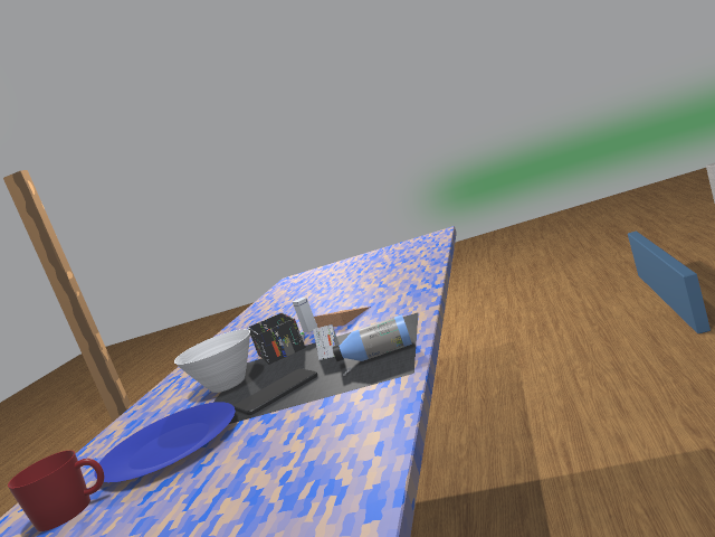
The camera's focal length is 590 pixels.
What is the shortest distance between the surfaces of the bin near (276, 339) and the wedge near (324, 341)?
Approximately 10.4 centimeters.
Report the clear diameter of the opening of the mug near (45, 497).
Approximately 9.1 centimeters.
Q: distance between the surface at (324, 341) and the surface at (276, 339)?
Approximately 14.3 centimeters.
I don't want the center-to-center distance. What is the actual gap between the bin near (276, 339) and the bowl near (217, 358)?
Approximately 2.0 centimeters.
